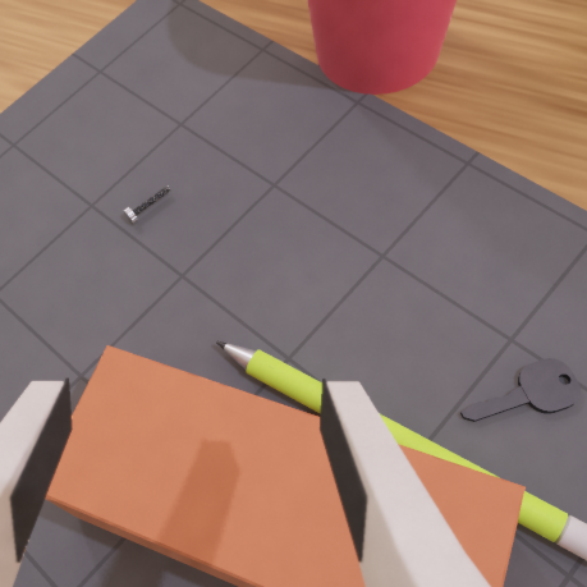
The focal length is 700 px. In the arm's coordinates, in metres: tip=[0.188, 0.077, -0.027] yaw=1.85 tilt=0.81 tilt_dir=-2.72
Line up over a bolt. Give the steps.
Bolt: at (145, 205)
Spot straight below the gripper: (235, 479)
Gap right in the picture ≈ -0.041 m
Gap up in the picture ≈ 0.128 m
Picture right, in the arm's axes = (cos(yaw), sin(yaw)) = (cos(1.85), sin(1.85)) = (-0.276, 0.961)
Picture up, in the arm's axes = (-sin(yaw), cos(yaw)) = (-0.961, -0.276)
Move = gap right * picture right + gap up * picture up = -0.041 * (-0.276, 0.961) + 0.128 * (-0.961, -0.276) = (-0.112, -0.075) m
Goal = tip + move = (0.188, 0.077) + (-0.112, -0.075) = (0.076, 0.002) m
Distance to move = sqrt((-0.112)^2 + (-0.075)^2) = 0.135 m
Lined up before the move (within 0.02 m)? 0.135 >= 0.02, so no
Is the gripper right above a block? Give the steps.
Block: at (246, 486)
Spot straight below the gripper: (235, 479)
Gap right in the picture ≈ 0.004 m
Gap up in the picture ≈ -0.002 m
Picture right, in the arm's axes = (cos(yaw), sin(yaw)) = (cos(1.85), sin(1.85)) = (-0.276, 0.961)
Picture up, in the arm's axes = (-sin(yaw), cos(yaw)) = (-0.961, -0.276)
Move = gap right * picture right + gap up * picture up = 0.004 * (-0.276, 0.961) + (-0.002) * (-0.961, -0.276) = (0.001, 0.004) m
Goal = tip + move = (0.188, 0.077) + (0.001, 0.004) = (0.189, 0.081) m
Distance to move = sqrt(0.001^2 + 0.004^2) = 0.004 m
Lined up (within 0.02 m)? 0.004 < 0.02, so yes
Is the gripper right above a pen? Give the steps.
Pen: at (532, 508)
Spot straight below the gripper: (235, 479)
Gap right in the picture ≈ 0.090 m
Gap up in the picture ≈ -0.005 m
Picture right, in the arm's axes = (cos(yaw), sin(yaw)) = (cos(1.85), sin(1.85)) = (-0.276, 0.961)
Picture up, in the arm's axes = (-sin(yaw), cos(yaw)) = (-0.961, -0.276)
Move = gap right * picture right + gap up * picture up = 0.090 * (-0.276, 0.961) + (-0.005) * (-0.961, -0.276) = (-0.020, 0.088) m
Goal = tip + move = (0.188, 0.077) + (-0.020, 0.088) = (0.168, 0.165) m
Distance to move = sqrt((-0.020)^2 + 0.088^2) = 0.090 m
Lined up (within 0.02 m)? 0.090 >= 0.02, so no
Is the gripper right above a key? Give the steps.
Key: at (533, 391)
Spot straight below the gripper: (235, 479)
Gap right in the picture ≈ 0.101 m
Gap up in the picture ≈ 0.036 m
Picture right, in the arm's axes = (cos(yaw), sin(yaw)) = (cos(1.85), sin(1.85)) = (-0.276, 0.961)
Picture up, in the arm's axes = (-sin(yaw), cos(yaw)) = (-0.961, -0.276)
Move = gap right * picture right + gap up * picture up = 0.101 * (-0.276, 0.961) + 0.036 * (-0.961, -0.276) = (-0.062, 0.087) m
Goal = tip + move = (0.188, 0.077) + (-0.062, 0.087) = (0.126, 0.164) m
Distance to move = sqrt((-0.062)^2 + 0.087^2) = 0.107 m
Lined up (within 0.02 m)? 0.107 >= 0.02, so no
